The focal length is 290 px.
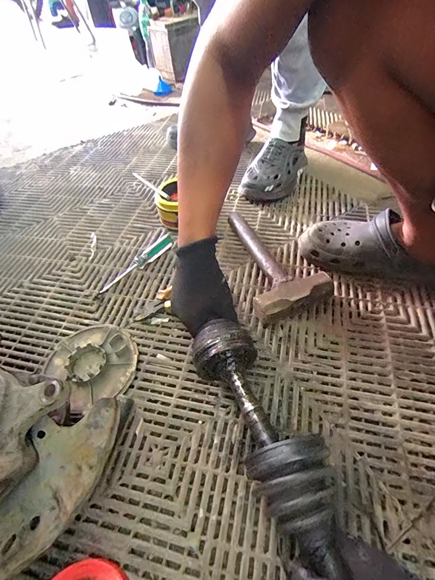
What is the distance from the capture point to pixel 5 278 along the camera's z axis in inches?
21.54

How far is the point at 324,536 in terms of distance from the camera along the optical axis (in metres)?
0.253

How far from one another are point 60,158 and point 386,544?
1.061 meters

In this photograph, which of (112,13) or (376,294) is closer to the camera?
(376,294)

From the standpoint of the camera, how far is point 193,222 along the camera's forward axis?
14.30 inches

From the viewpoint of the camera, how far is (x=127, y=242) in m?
0.602

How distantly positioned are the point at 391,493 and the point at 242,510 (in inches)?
6.41

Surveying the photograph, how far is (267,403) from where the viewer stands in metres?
0.386

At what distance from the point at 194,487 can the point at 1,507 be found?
0.185 meters

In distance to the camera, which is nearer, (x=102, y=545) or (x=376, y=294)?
(x=102, y=545)

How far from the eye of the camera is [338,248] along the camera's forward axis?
0.496 m

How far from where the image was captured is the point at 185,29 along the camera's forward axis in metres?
1.100

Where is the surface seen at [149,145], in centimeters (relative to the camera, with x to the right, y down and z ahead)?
(-20.8, -44.2, 88.9)

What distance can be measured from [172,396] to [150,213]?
426mm

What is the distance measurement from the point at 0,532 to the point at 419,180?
0.545m

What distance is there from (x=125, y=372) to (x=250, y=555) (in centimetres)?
25.6

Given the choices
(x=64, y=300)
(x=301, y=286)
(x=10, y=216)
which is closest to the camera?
(x=301, y=286)

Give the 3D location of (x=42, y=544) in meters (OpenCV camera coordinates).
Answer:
(-0.145, 0.210, 0.240)

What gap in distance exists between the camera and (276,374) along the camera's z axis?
16.17 inches

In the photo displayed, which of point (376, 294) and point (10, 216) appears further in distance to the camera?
point (10, 216)

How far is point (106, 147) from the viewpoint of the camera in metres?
0.886

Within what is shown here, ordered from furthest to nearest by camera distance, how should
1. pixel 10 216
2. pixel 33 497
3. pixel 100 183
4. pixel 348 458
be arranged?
pixel 100 183, pixel 10 216, pixel 348 458, pixel 33 497

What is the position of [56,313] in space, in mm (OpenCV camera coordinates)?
(-275, 40, 496)
